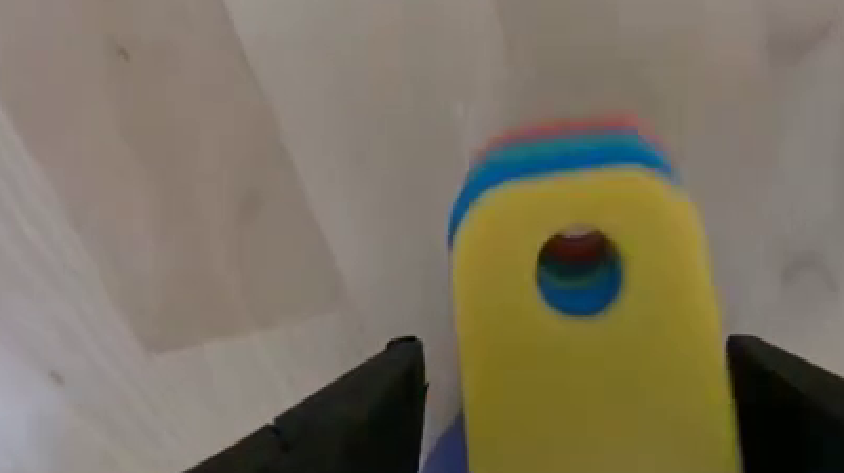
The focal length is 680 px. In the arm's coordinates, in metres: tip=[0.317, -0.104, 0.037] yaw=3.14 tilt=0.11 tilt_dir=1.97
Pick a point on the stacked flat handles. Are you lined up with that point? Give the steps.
Stacked flat handles: at (598, 415)
Spot straight below the gripper: (571, 364)
Error right in the picture ≈ -0.001 m
Error up in the picture ≈ 0.013 m, after correcting for the viewing angle (in raw pixels, the point is below the landing spot)
Picture right, in the arm's axes = (cos(yaw), sin(yaw)) = (cos(3.14), sin(3.14)) = (-1.000, 0.002)
Picture up, in the arm's axes = (-sin(yaw), cos(yaw)) = (-0.002, -1.000)
Move = error right × picture right + error up × picture up = -0.001 × (-1.000, 0.002) + 0.013 × (-0.002, -1.000) = (0.001, -0.013) m
New position = tip + move = (0.317, -0.104) + (0.001, -0.013) = (0.318, -0.117) m
Length of the move = √(0.001² + (-0.013)²) = 0.013 m
Lined up (within 0.02 m)? 0.013 < 0.02, so yes
